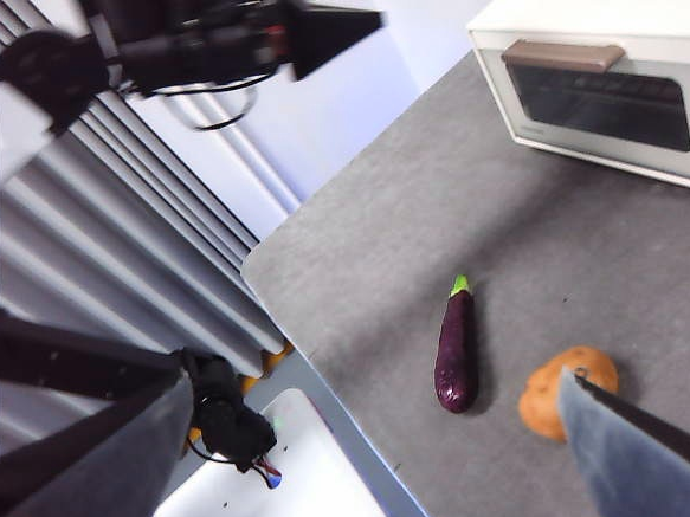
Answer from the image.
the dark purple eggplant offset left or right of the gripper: Right 8 centimetres
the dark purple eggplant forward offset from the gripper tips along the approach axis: 35 centimetres
